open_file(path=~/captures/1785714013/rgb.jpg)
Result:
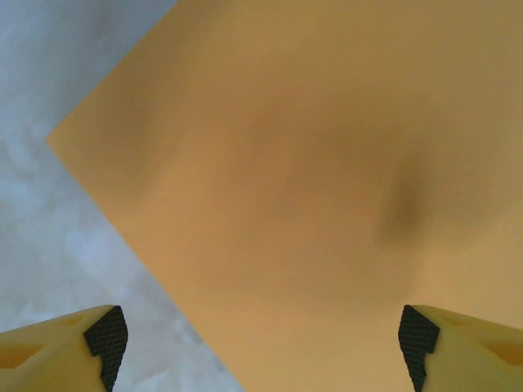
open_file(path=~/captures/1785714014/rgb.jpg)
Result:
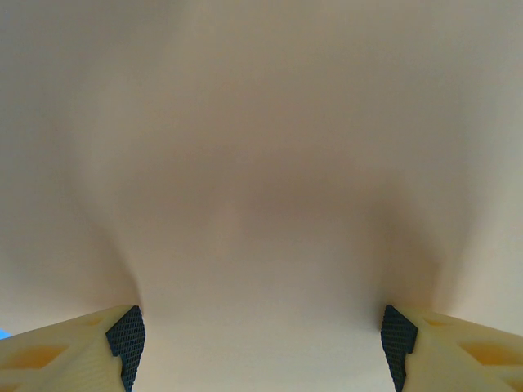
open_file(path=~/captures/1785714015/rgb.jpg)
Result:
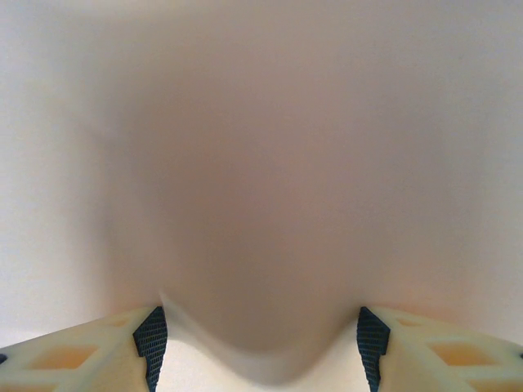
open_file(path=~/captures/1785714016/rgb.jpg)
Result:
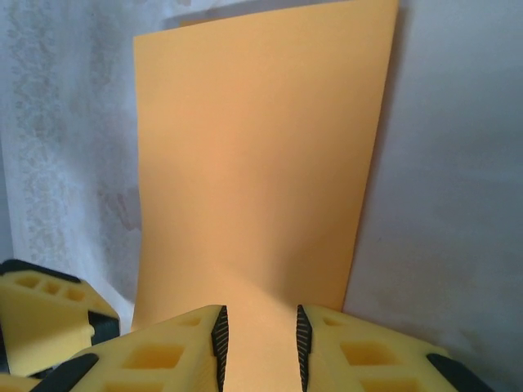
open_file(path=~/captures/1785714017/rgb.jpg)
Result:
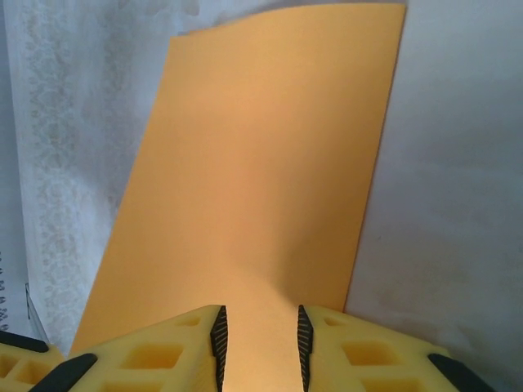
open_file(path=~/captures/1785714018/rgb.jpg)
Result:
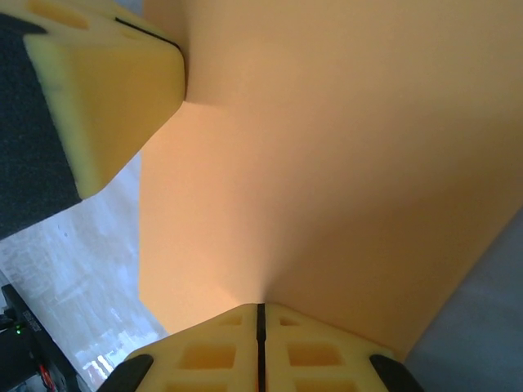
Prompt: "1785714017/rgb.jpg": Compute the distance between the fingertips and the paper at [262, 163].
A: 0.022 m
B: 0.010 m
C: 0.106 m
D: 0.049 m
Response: D

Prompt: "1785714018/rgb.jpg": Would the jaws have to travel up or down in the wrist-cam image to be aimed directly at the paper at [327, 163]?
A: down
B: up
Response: B

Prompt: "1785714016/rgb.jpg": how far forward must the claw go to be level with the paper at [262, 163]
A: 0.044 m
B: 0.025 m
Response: B

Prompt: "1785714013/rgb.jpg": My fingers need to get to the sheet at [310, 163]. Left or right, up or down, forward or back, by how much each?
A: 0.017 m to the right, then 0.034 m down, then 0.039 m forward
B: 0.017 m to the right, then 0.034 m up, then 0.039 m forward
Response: B

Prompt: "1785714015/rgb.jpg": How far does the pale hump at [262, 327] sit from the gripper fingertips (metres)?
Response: 0.002 m

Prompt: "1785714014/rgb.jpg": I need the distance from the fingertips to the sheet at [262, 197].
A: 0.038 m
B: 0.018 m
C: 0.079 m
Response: A

